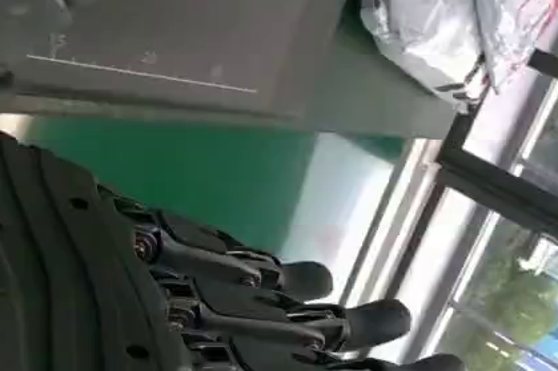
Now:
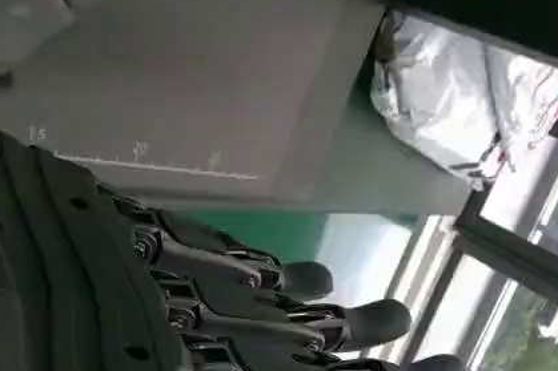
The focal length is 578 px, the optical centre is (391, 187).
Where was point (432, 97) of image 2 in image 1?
[419, 16]
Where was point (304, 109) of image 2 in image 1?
[297, 25]
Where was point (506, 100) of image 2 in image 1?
[491, 20]
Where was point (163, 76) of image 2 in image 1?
out of view
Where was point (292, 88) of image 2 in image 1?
[286, 3]
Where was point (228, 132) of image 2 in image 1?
[227, 45]
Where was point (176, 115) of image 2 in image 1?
[179, 25]
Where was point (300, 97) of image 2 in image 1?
[293, 13]
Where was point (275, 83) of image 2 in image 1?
out of view
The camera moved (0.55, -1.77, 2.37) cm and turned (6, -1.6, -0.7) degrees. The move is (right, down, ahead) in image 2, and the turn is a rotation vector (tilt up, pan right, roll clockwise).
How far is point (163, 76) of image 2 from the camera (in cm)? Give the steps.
In image 1: out of view, so can't triangulate
Estimated depth ≈ 26.3 cm
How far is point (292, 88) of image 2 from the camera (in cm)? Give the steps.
In image 1: (286, 3)
Lens distortion: small
With the camera's turn undone = (286, 3) rotated by (-6, 1.6, 0.7) degrees = (307, 67)
Shift in y = 67 - 88 = -21 px
Pixels from centre = 67 - 187 = -120 px
Depth = (focal length × move down - pixels from centre × move ahead) / shift = (578 × (-1.77) - (-120) × 2.37) / (-21) = (-1023.06 - (-284.4)) / (-21) = -738.66 / (-21) = 35.2 cm
